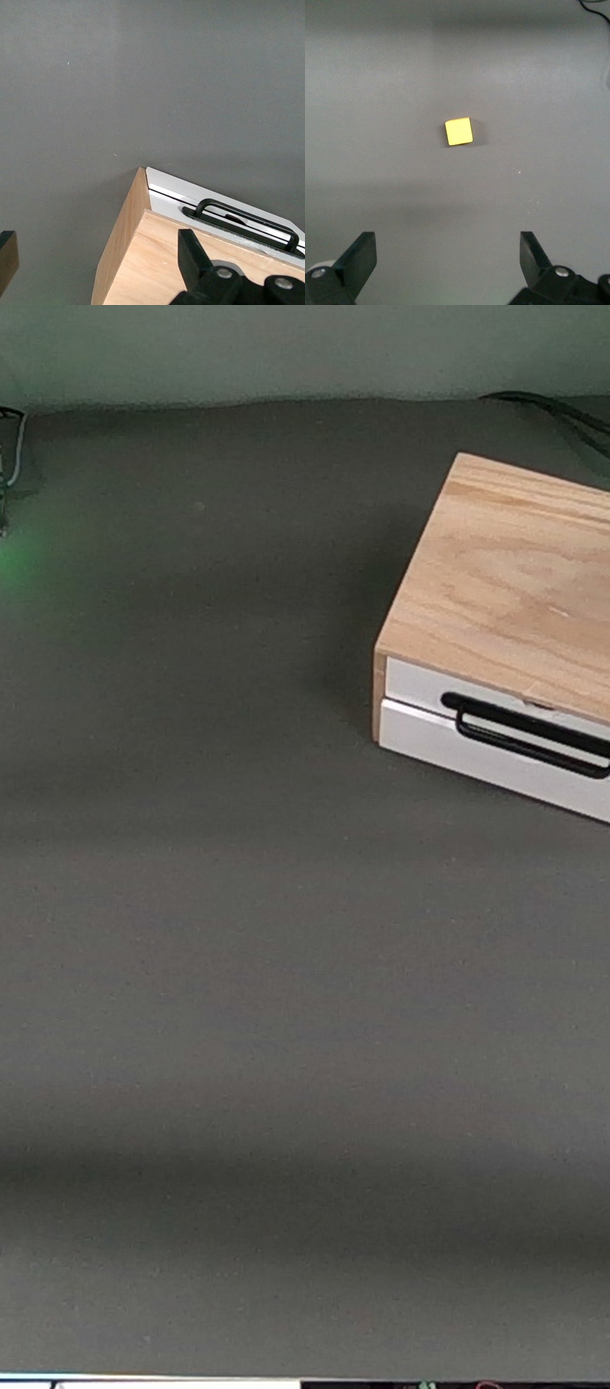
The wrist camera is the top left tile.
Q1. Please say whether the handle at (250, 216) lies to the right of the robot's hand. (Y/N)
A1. Y

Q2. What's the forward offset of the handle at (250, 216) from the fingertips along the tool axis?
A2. 246 mm or so.

